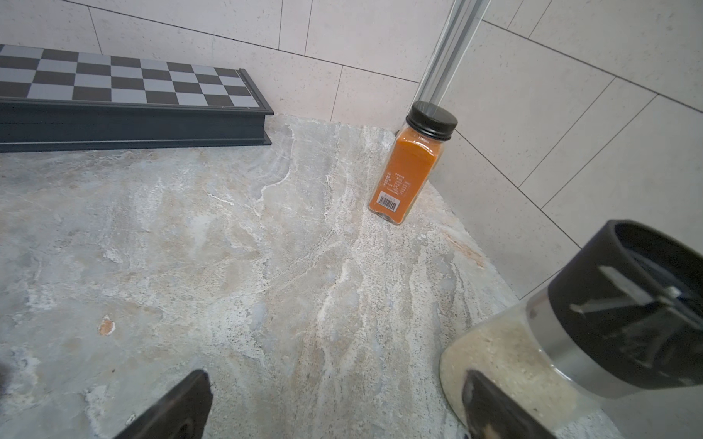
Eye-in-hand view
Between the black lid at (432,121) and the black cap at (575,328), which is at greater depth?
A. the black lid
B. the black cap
A
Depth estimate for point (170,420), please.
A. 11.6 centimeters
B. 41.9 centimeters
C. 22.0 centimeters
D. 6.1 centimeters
D
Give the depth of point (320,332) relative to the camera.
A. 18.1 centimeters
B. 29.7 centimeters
A
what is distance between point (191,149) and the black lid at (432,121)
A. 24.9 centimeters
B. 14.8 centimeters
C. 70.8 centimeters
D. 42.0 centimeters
A
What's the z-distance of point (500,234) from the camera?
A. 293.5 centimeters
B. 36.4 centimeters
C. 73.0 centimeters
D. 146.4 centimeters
B
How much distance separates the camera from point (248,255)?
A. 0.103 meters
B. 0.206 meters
B
